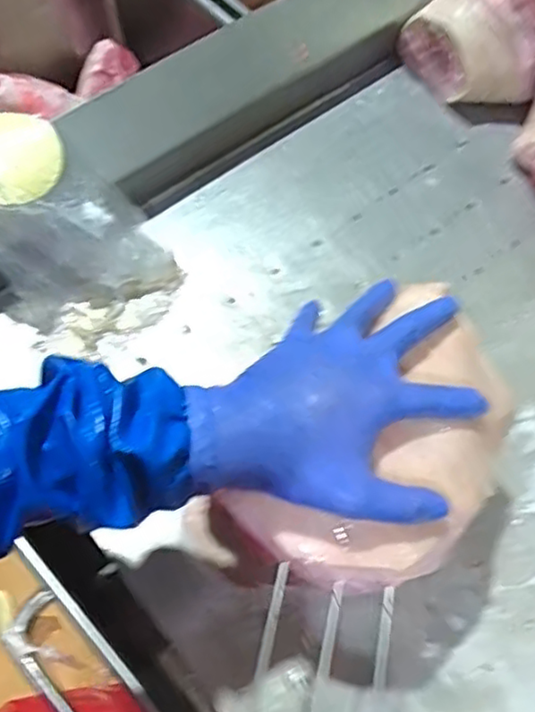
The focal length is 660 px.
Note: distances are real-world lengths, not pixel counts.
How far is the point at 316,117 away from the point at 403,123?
0.097 metres

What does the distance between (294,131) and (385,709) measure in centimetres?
57.5

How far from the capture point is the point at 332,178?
0.710 meters

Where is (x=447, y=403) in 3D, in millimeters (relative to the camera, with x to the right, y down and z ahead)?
(111, 30, 408)

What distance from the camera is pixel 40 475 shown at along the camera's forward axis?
1.112 ft

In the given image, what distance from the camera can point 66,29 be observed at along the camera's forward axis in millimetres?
1323

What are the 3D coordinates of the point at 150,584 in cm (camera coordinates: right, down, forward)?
(-9.4, 18.4, 52.0)

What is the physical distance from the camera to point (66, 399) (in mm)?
347

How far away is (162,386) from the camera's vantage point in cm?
37.9

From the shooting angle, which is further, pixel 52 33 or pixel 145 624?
pixel 52 33

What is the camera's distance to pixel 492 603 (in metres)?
0.519

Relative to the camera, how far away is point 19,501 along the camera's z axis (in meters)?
0.338

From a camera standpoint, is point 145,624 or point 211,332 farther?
point 145,624

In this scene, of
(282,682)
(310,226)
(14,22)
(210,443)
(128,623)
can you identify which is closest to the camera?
(210,443)

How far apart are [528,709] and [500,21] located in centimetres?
63.9

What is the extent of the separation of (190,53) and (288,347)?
375 millimetres

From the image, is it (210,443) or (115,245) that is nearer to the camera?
(210,443)

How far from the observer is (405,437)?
16.00 inches

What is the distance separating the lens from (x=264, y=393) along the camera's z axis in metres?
0.391

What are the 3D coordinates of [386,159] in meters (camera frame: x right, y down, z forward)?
(0.127, -0.209, 0.722)

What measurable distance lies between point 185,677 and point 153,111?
89.3 cm

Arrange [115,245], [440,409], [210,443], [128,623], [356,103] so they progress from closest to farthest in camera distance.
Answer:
[210,443] → [440,409] → [115,245] → [356,103] → [128,623]

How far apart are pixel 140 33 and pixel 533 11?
937 millimetres
